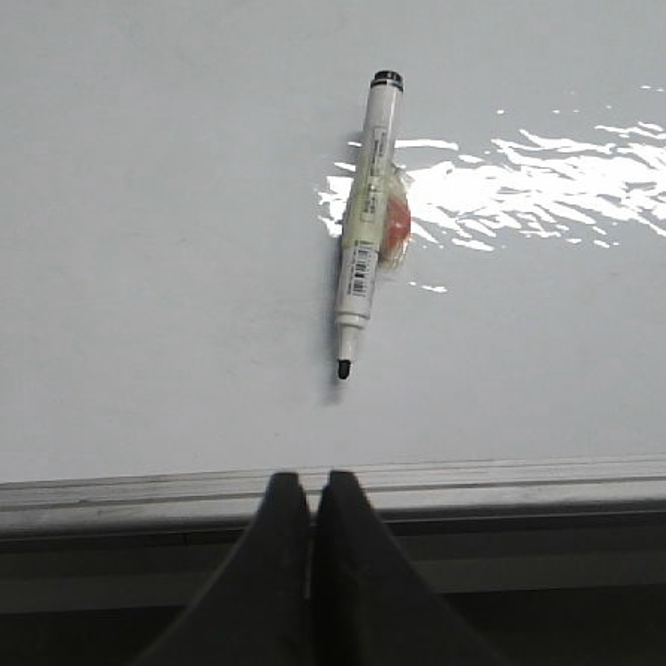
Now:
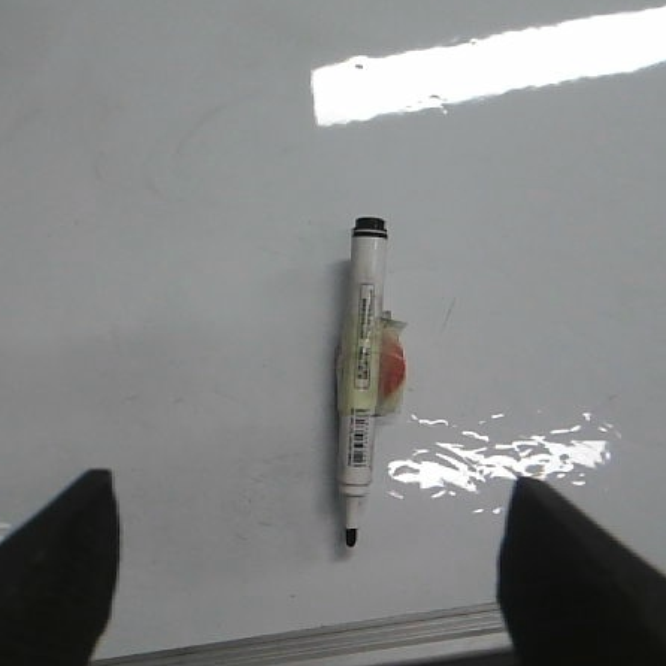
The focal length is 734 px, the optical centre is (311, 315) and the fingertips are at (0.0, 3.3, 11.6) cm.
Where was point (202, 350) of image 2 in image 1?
[209, 197]
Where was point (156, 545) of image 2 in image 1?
[141, 372]
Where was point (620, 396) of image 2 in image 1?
[622, 274]
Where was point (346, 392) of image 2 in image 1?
[352, 227]
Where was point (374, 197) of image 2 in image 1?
[392, 64]
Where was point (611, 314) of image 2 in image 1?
[615, 198]
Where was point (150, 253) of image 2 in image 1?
[169, 109]
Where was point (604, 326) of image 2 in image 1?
[607, 208]
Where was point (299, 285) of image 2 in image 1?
[311, 149]
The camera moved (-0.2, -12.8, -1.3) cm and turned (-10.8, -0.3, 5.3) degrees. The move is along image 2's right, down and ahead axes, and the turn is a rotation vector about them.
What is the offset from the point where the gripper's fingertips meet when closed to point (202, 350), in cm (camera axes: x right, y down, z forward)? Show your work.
Same point in image 1: (209, 197)
Lens distortion: small
Corrected for the turn = (209, 197) rotated by (10.8, 0.3, -5.3) degrees = (190, 60)
Disparity in y = 60 - 350 = -290 px
Pixels from centre = 60 - 315 = -255 px
Depth = (focal length * move down - pixels from centre * move ahead) / disparity = (734 * (-12.8) - (-255) * (-1.3)) / (-290) = (-9395.2 - 331.5) / (-290) = -9726.7 / (-290) = 33.5 cm
Right of the camera = (x - centre x) * depth / focal length = (202 - 311) * 33.5 / 734 = -5.0 cm
Down from the camera = (y - centre y) * depth / focal length = (350 - 315) * 33.5 / 734 = 1.6 cm
Offset = (right, down, depth) - fingertips = (-5.0, 1.6, 33.5) - (0.0, 3.3, 11.6) = (-5.0, -1.7, 21.9) cm
Would the fingertips close on that exact spot? no
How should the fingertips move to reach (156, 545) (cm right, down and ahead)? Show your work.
Same point in image 1: (141, 372)
Lens distortion: small
Corrected for the turn = (141, 372) rotated by (10.8, 0.3, -5.3) degrees = (144, 249)
Disparity in y = 249 - 545 = -296 px
Pixels from centre = 249 - 315 = -66 px
Depth = (focal length * move down - pixels from centre * move ahead) / disparity = (734 * (-12.8) - (-66) * (-1.3)) / (-296) = (-9395.2 - 85.8) / (-296) = -9481 / (-296) = 32.0 cm
Right of the camera = (x - centre x) * depth / focal length = (156 - 311) * 32.0 / 734 = -6.8 cm
Down from the camera = (y - centre y) * depth / focal length = (545 - 315) * 32.0 / 734 = 10.0 cm
Offset = (right, down, depth) - fingertips = (-6.8, 10.0, 32.0) - (0.0, 3.3, 11.6) = (-6.8, 6.7, 20.4) cm
Would the fingertips close on that exact spot? no
